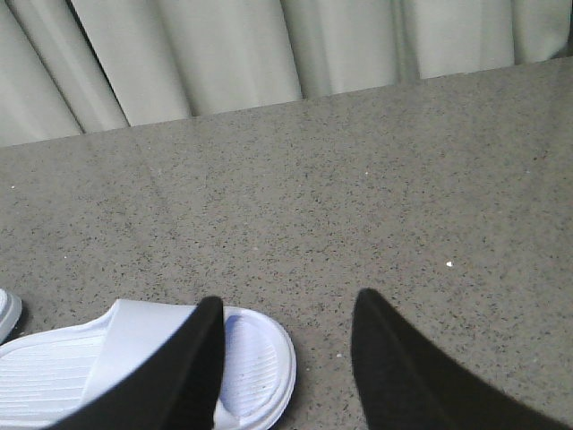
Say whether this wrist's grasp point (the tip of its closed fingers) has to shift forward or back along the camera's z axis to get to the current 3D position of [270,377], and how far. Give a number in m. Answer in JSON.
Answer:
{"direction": "forward", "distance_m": 0.167}

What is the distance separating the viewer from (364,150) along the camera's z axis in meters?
0.51

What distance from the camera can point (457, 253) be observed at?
14.37 inches

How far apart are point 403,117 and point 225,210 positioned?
0.820 ft

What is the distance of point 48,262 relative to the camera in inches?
17.77

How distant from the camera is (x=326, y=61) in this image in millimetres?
609

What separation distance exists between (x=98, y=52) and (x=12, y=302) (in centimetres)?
35.6

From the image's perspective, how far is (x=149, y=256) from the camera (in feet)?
1.41

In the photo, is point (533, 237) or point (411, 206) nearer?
point (533, 237)

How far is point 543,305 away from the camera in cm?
31.5

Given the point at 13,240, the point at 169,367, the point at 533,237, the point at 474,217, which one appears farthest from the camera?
the point at 13,240

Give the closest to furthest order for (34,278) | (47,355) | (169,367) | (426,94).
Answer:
(169,367) → (47,355) → (34,278) → (426,94)

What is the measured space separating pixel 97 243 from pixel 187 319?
403 mm

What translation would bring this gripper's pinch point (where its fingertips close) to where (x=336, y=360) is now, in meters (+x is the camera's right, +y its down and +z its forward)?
(0.032, 0.077, 0.193)

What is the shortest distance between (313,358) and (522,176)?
268 mm

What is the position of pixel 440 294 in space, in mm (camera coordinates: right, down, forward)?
(116, 68, 337)

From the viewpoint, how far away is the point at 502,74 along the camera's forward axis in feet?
1.90

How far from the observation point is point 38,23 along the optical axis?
1.900 ft

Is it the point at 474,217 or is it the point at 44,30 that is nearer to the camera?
the point at 474,217

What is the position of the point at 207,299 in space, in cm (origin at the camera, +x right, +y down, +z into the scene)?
(-2.1, 2.3, 11.0)

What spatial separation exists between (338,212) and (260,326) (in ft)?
0.51

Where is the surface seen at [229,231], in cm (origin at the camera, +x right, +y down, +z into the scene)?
(-6.0, 2.6, 43.7)

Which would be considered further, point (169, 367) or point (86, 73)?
point (86, 73)

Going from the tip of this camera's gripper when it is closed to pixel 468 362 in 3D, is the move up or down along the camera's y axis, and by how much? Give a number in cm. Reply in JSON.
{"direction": "down", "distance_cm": 7.2}

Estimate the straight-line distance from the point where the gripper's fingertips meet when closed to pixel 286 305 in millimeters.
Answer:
242

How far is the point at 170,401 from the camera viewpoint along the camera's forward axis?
69 millimetres
